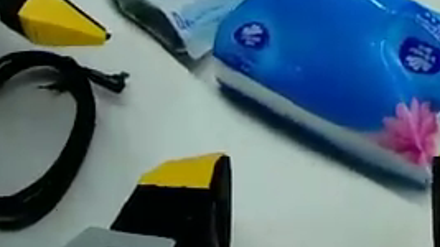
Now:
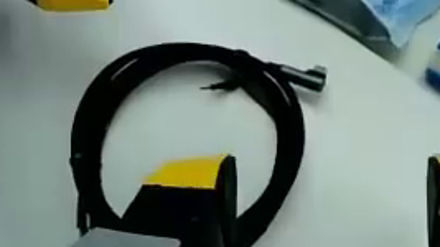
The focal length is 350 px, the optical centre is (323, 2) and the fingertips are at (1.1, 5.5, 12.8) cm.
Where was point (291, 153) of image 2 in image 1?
[77, 138]
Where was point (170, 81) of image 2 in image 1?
[22, 82]
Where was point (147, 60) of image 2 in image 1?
[10, 64]
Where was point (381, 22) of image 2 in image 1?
[180, 34]
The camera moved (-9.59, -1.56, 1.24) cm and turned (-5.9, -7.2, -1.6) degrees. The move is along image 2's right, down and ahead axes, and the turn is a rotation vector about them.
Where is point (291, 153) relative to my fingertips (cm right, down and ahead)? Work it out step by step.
In image 1: (77, 138)
Lens distortion: too large to triangulate
Estimated depth ≈ 14.6 cm
Right of the camera ≈ -1.4 cm
Down from the camera ≈ 6.8 cm
Offset = (right, down, depth) - fingertips = (-1.4, 6.8, 14.6) - (1.1, 5.5, 12.8) = (-2.5, 1.3, 1.8) cm
Would the fingertips close on that exact spot? no
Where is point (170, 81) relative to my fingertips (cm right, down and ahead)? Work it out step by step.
In image 1: (22, 82)
Lens distortion: too large to triangulate
Estimated depth ≈ 19.0 cm
Right of the camera ≈ -9.1 cm
Down from the camera ≈ 4.7 cm
Offset = (right, down, depth) - fingertips = (-9.1, 4.7, 19.0) - (1.1, 5.5, 12.8) = (-10.2, -0.8, 6.2) cm
Would the fingertips close on that exact spot? no
